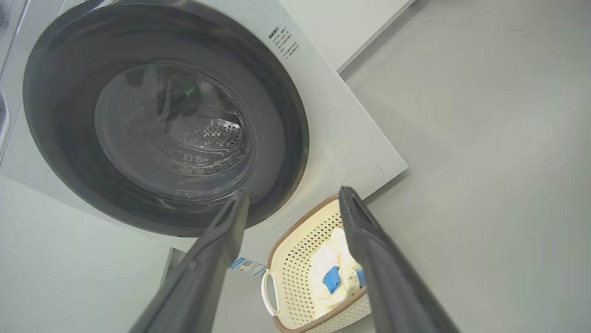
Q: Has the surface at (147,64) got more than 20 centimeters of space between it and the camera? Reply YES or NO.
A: YES
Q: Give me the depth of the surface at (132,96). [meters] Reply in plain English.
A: Along the camera's viewing axis, the surface at (132,96) is 0.390 meters out.
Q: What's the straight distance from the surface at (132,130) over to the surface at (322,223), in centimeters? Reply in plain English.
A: The vector from the surface at (132,130) to the surface at (322,223) has a length of 44.9 centimeters.
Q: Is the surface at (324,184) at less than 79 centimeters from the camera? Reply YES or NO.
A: YES
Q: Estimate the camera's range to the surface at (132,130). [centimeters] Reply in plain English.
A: The surface at (132,130) is at a depth of 43.2 centimeters.
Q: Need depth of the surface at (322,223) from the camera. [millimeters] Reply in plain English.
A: Seen from the camera, the surface at (322,223) lies at a depth of 566 millimeters.
